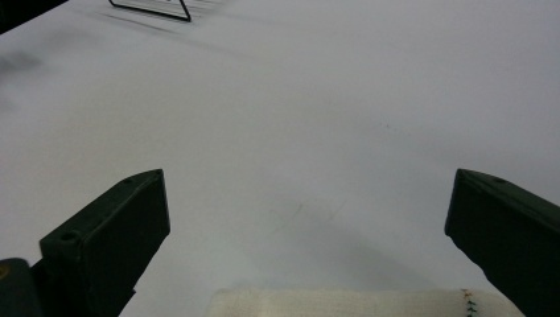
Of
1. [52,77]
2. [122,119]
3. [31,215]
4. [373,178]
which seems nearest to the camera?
[373,178]

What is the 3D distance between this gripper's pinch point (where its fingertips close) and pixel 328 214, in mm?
56

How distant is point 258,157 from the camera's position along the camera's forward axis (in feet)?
0.643

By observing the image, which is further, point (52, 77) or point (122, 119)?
point (52, 77)

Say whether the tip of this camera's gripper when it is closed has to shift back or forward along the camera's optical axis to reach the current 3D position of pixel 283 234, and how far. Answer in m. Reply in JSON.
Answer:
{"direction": "forward", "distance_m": 0.045}

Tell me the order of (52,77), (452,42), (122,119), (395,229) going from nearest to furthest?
(395,229), (452,42), (122,119), (52,77)

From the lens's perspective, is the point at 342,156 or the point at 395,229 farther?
the point at 342,156

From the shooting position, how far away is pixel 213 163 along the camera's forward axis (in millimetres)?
202

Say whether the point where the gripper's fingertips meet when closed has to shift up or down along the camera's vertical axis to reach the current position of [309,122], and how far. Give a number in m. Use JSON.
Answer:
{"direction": "up", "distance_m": 0.033}

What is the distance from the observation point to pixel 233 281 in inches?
5.78

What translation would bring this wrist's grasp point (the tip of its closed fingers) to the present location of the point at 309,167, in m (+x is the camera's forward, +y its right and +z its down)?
(0.070, 0.010, -0.001)

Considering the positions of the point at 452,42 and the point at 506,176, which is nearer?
the point at 506,176

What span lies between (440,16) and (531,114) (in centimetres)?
13.1

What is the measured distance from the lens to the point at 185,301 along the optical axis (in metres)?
0.146

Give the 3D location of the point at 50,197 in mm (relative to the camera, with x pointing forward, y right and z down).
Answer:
(214, -172, 29)

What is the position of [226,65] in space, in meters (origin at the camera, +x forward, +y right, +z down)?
(0.277, -0.051, -0.090)

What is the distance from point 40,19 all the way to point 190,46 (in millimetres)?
386

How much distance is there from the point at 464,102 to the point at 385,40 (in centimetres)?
9.5

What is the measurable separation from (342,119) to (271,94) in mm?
66

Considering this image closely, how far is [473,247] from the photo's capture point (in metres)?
0.078

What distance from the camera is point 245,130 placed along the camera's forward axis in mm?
216

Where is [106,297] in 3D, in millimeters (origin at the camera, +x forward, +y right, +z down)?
(62, -38, 31)

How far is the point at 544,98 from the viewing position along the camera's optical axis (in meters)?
0.178

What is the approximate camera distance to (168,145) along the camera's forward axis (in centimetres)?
22.3

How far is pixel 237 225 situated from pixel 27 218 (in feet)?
0.532

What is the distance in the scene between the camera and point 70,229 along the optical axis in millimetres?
61

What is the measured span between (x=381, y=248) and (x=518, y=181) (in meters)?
0.082
